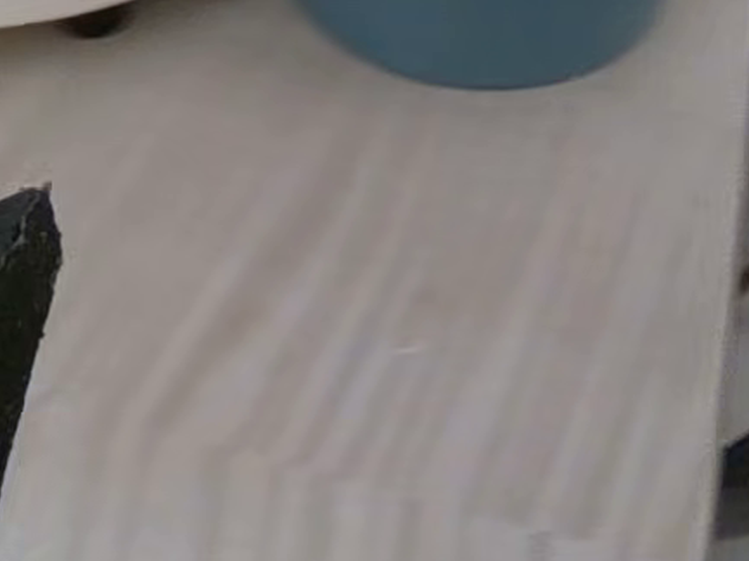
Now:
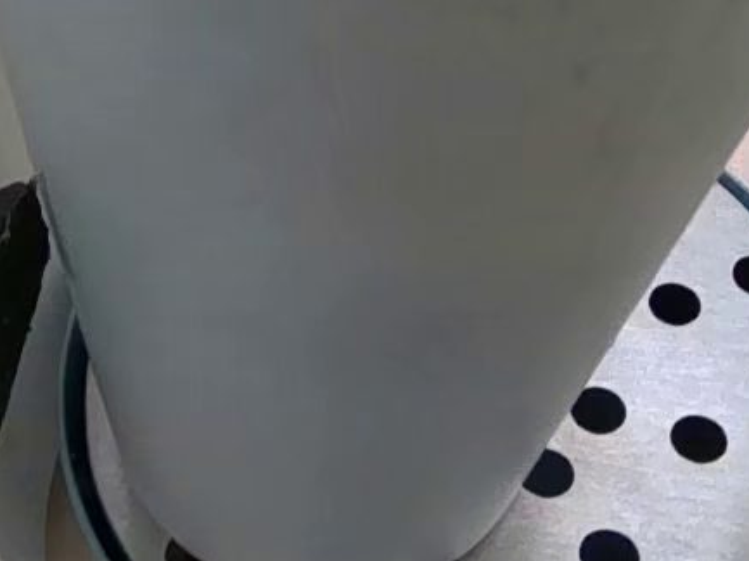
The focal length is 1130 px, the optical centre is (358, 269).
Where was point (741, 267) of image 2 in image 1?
out of view
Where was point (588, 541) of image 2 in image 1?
out of view
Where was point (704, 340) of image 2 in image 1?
out of view
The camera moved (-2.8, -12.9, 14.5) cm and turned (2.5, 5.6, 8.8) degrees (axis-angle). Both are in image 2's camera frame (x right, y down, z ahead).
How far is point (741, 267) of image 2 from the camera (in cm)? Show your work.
In image 1: out of view, so can't triangulate
Estimated depth ≈ 18.7 cm
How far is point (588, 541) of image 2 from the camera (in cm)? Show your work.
In image 1: out of view, so can't triangulate
Estimated depth ≈ 15.6 cm
